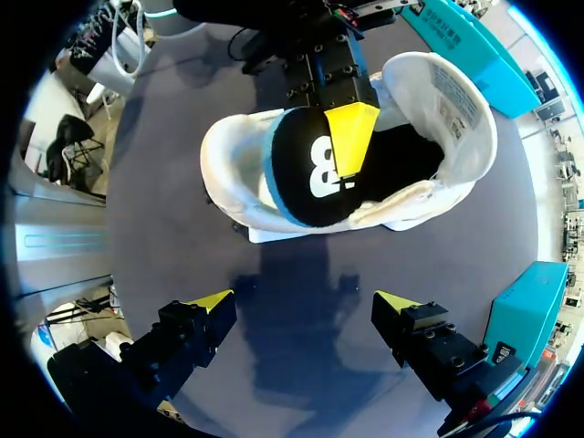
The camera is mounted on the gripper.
Question: Range to the insole at x=301, y=178 (millimeters)? Digits only.
Answer: 79

Question: which of the dark desk at x=156, y=210 and pixel x=298, y=121 does the camera see from farther away
Answer: dark desk at x=156, y=210

Question: Checking: how far is pixel x=333, y=115 from my camera right now (millimeters)? Digits only.
Answer: 79

Question: If you measured straight from pixel x=435, y=279 to the insole at x=301, y=178 with a ruler, what would you get (millimeters)? Digits only.
Answer: 228

Question: Pixel x=369, y=247 is how far from the camera (millimeters)? Digits only.
Answer: 197

Question: From the camera's viewpoint, is pixel x=438, y=329 closer in than pixel x=312, y=271? Answer yes or no.
Answer: yes

Question: How much is the distance from the dark desk at x=156, y=210 to pixel x=333, y=115 (millimeters)? Digits only.
Answer: 230

Question: I want to know how far pixel x=348, y=270 is from pixel x=312, y=271. Answer in millimeters. Digits only.
Answer: 38

